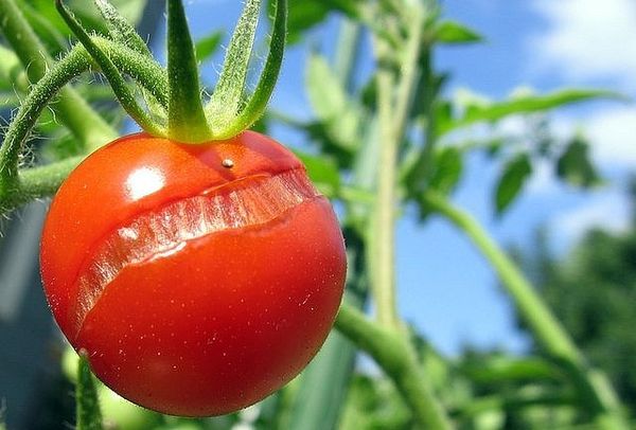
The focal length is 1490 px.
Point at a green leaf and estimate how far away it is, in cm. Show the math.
Pixel: (525, 106)
Edge pixels: (440, 127), (620, 95)
Size in the image = √((620 - 440)² + (127 - 95)²) = 183 px
Physical size ≈ 7.5 cm
Depth = focal length × physical size / size in the image = 1490 × 7.5 / 183 = 61.1 cm
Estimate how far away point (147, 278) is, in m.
0.33
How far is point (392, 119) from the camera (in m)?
0.57
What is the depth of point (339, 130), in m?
0.71
